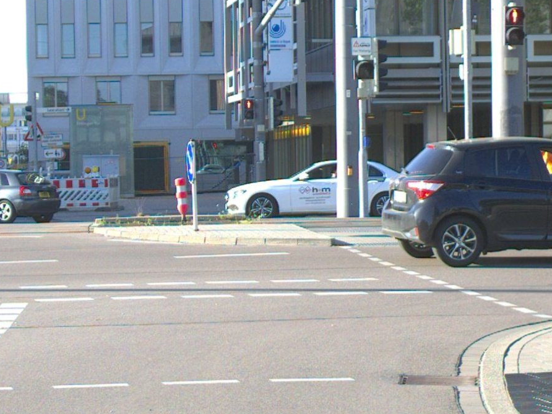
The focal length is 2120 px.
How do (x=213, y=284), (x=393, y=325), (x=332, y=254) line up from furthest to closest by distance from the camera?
(x=332, y=254) > (x=213, y=284) > (x=393, y=325)

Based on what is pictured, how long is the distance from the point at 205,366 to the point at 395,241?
10.5 meters

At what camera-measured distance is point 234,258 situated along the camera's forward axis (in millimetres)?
26582

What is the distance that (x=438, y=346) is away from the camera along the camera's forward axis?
1587 centimetres

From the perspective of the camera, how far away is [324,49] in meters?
66.9

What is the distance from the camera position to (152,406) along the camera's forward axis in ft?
40.5

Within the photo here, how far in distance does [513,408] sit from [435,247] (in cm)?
1243

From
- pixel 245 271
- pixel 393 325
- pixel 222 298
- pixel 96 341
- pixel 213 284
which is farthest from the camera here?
pixel 245 271

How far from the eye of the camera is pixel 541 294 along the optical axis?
69.9ft

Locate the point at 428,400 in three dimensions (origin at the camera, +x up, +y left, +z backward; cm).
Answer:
(-115, -91, -1272)

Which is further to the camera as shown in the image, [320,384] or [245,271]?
[245,271]

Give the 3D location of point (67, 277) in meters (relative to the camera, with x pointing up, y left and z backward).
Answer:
(-0.79, 2.34, -23.85)

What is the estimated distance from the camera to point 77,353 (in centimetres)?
1534

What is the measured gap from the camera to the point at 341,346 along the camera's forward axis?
621 inches

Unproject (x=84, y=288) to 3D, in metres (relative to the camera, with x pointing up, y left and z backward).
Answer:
(-0.84, 2.00, -22.19)

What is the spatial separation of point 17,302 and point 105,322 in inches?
89.8

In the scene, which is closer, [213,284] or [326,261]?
[213,284]

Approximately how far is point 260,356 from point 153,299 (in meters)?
5.47

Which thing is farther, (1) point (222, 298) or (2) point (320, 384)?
(1) point (222, 298)

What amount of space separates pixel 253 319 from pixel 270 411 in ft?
20.3

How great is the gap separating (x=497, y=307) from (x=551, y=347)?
402 cm

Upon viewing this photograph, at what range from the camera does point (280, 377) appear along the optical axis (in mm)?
13835

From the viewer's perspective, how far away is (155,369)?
564 inches
